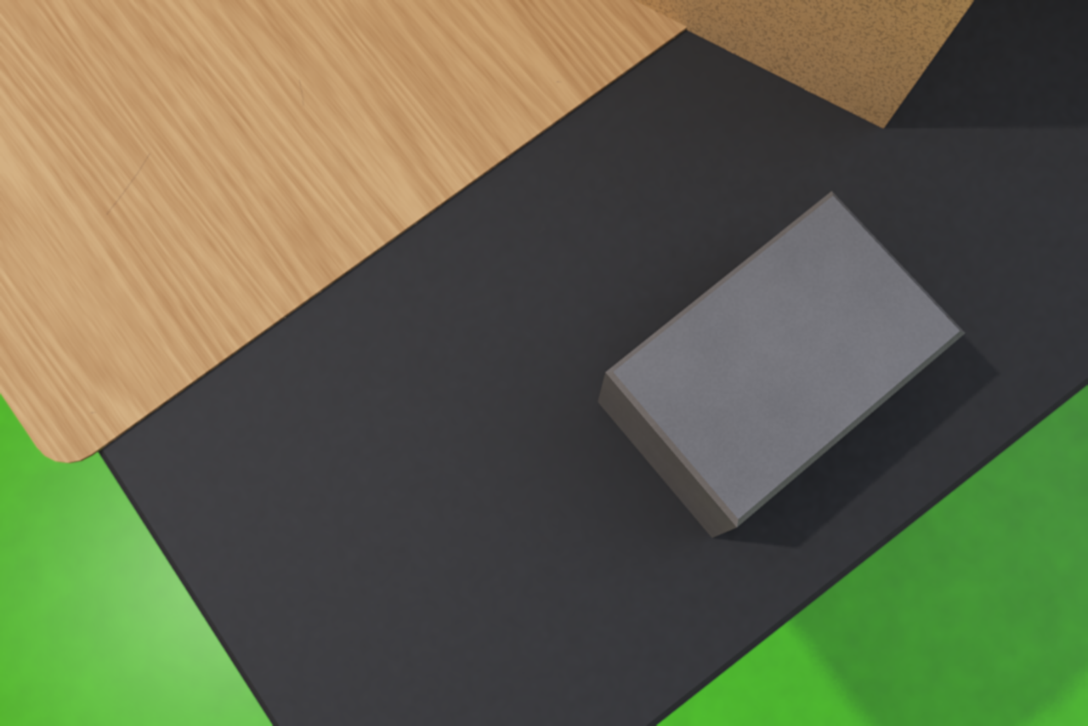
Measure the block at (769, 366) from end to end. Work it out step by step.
Real size ≈ 8.4 cm
Edges: (652, 465), (896, 260)
Apparent size = √((896 - 652)² + (465 - 260)²) = 319 px
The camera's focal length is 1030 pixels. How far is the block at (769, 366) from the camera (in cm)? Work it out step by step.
Depth = focal length × real size / apparent size = 1030 × 8.4 / 319 = 27.1 cm
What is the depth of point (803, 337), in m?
0.26
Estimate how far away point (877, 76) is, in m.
0.30
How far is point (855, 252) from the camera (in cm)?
26.9
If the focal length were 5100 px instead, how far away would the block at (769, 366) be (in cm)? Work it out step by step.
Depth = focal length × real size / apparent size = 5100 × 8.4 / 319 = 134.3 cm
